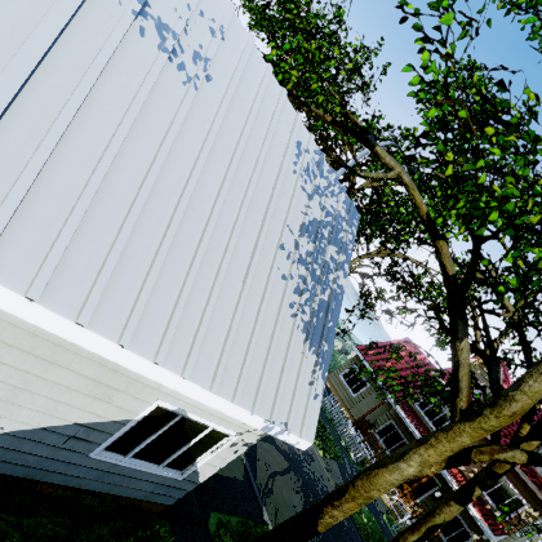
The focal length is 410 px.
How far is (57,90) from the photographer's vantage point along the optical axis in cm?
365

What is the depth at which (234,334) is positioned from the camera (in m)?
5.37

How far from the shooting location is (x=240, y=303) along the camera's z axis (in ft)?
18.1

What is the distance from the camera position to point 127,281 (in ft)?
13.5

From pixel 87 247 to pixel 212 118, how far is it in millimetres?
2532

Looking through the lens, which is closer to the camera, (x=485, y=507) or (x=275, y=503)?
(x=275, y=503)

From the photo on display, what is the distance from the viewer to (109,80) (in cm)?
411

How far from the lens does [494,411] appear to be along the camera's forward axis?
301 inches

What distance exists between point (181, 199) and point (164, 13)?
2.13m

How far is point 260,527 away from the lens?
404 inches

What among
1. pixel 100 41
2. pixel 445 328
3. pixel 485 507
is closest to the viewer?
pixel 100 41

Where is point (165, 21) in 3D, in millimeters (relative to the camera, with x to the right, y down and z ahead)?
(-1221, -2856, 4794)

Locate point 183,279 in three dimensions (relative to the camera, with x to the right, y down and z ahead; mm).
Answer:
(-1028, 104, 4763)

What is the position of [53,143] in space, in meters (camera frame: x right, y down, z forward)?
(-1.90, -1.10, 3.53)

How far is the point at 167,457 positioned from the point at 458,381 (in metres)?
5.63

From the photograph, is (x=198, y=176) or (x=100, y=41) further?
(x=198, y=176)

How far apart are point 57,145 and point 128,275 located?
1.35m

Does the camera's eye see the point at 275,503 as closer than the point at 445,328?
No

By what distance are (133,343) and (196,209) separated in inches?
71.1

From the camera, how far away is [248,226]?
584cm

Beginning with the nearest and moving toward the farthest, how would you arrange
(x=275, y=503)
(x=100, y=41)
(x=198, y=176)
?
(x=100, y=41), (x=198, y=176), (x=275, y=503)

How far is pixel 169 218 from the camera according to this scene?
4.65 metres

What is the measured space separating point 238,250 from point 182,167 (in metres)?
1.35
